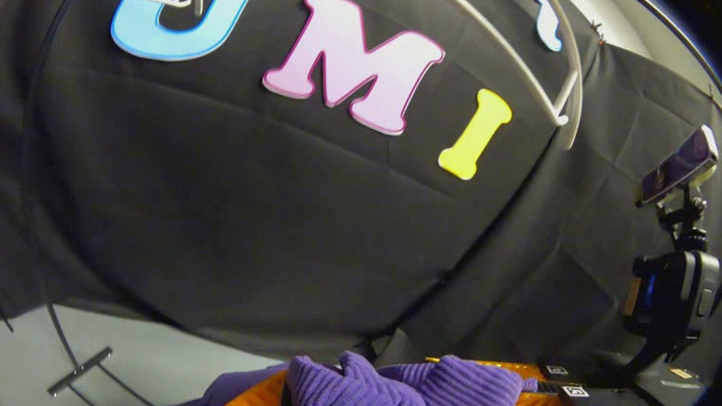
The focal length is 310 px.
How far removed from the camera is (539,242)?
2.329 ft

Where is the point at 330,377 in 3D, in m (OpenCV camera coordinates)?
(-0.008, 0.070, 0.092)

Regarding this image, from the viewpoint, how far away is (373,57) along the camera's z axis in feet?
1.824

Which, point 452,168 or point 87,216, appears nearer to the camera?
point 87,216

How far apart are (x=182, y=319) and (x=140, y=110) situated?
2.004 ft

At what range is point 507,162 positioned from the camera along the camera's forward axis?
72.8 cm

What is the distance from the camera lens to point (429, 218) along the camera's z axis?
2.443 ft

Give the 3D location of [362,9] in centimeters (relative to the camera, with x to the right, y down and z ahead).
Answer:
(2.8, -45.3, 51.1)

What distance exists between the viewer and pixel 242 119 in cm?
52.0

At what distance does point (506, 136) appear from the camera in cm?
69.5

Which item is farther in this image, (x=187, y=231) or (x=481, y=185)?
(x=481, y=185)

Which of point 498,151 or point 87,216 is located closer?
point 87,216

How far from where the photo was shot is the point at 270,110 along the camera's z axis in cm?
53.0

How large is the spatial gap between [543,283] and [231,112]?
84.4cm

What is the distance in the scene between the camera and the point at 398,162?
2.182 ft

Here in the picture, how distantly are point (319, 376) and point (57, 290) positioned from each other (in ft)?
3.057

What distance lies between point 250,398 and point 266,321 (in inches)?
29.26

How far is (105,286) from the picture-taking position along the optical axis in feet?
1.831

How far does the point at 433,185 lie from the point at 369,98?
0.271 meters

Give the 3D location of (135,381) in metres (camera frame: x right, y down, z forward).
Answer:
(-0.563, 0.523, 0.487)

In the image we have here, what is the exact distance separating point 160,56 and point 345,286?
741mm
